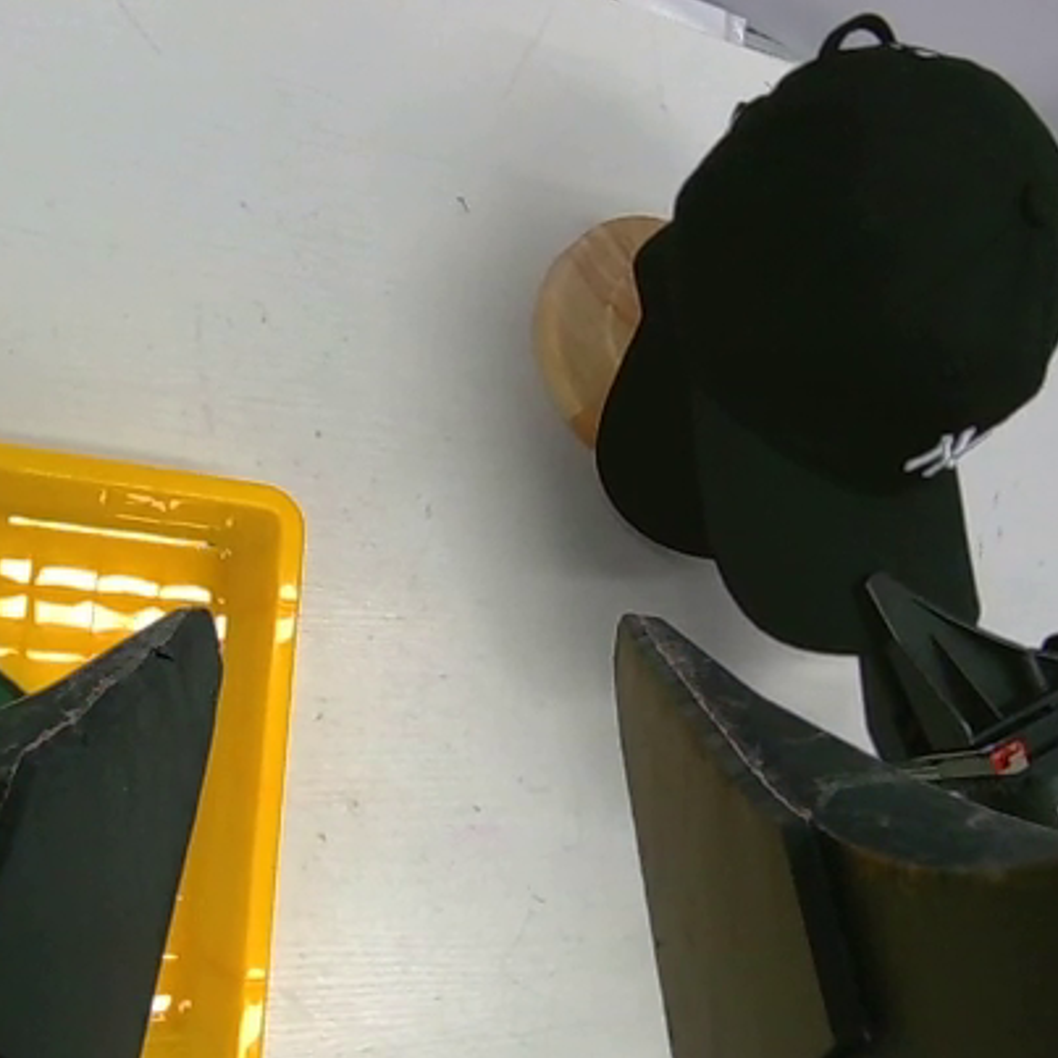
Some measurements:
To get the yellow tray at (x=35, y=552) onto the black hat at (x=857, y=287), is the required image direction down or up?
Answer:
up
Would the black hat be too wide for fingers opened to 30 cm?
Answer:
No
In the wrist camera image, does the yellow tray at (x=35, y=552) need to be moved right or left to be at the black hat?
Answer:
right
